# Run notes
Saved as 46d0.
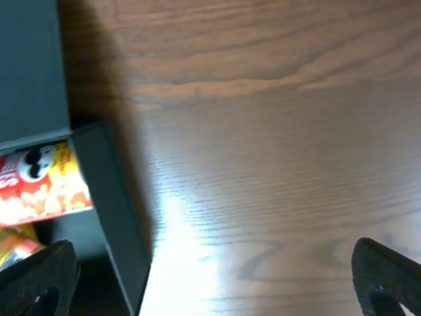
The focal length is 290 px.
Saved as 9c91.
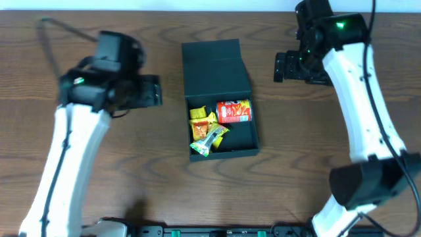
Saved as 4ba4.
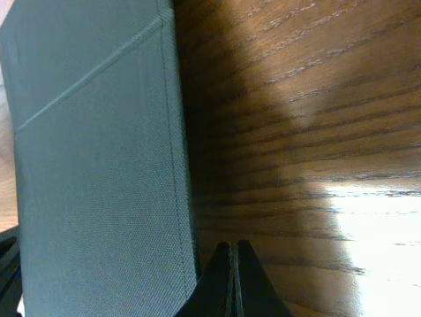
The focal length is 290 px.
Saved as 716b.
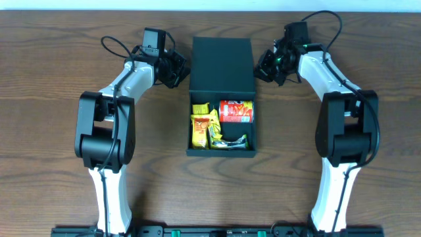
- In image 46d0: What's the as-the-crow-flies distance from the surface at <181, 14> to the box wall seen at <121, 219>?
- Taking depth into account, the surface at <181, 14> and the box wall seen at <121, 219> are 20.7 cm apart.
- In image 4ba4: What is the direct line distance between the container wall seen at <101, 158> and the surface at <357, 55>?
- The distance separating the container wall seen at <101, 158> and the surface at <357, 55> is roughly 11.9 cm.
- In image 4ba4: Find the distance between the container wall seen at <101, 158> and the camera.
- In camera coordinates, the container wall seen at <101, 158> has a depth of 14.4 cm.
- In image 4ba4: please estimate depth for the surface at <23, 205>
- Looking through the camera, the surface at <23, 205> is about 21.9 cm away.
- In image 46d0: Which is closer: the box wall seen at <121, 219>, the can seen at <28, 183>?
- Depth-wise, of the box wall seen at <121, 219> and the can seen at <28, 183>, the nearer is the can.
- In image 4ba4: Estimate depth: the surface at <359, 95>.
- The surface at <359, 95> sits 8.4 cm from the camera.
